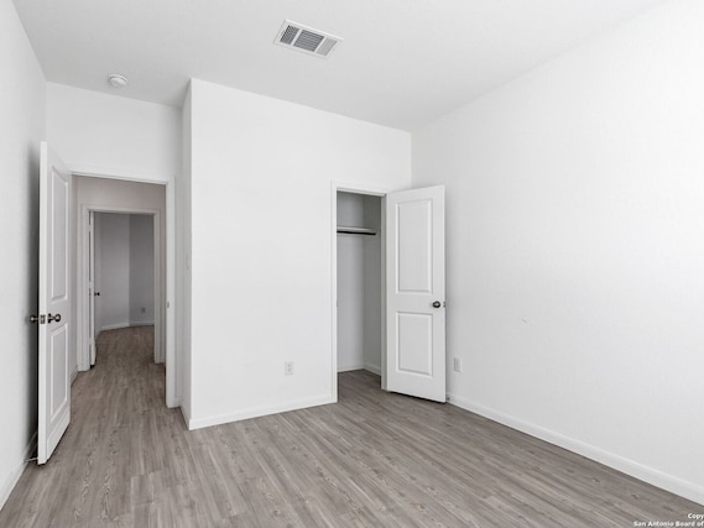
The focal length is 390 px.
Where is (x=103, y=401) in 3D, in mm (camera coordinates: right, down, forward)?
(-2328, 1285, 3637)

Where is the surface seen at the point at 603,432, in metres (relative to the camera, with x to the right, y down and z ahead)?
(1.62, 1.09, 2.58)

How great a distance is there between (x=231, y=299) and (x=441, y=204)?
208 centimetres

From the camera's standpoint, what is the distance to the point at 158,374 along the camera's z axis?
4628 mm

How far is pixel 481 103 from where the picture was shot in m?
3.47

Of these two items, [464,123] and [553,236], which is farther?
[464,123]

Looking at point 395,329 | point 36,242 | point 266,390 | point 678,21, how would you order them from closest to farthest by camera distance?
point 678,21 < point 36,242 < point 266,390 < point 395,329

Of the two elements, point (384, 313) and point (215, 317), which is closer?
point (215, 317)

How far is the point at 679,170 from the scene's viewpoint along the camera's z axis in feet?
7.43

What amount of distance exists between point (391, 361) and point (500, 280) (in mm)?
1415

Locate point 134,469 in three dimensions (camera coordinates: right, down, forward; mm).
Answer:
(-1345, 1268, 2404)

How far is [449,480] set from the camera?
2329 millimetres

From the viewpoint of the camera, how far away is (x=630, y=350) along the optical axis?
2464mm

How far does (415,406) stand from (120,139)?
355 cm

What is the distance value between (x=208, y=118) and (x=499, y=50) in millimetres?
2256

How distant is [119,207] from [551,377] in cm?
518

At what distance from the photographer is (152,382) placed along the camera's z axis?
4287mm

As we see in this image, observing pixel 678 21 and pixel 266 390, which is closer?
pixel 678 21

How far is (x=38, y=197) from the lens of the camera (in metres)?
2.81

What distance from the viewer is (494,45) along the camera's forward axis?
271 centimetres

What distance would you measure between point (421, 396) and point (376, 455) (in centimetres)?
130

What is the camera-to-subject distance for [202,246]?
124 inches

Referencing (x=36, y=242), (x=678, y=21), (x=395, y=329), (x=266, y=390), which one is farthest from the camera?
(x=395, y=329)
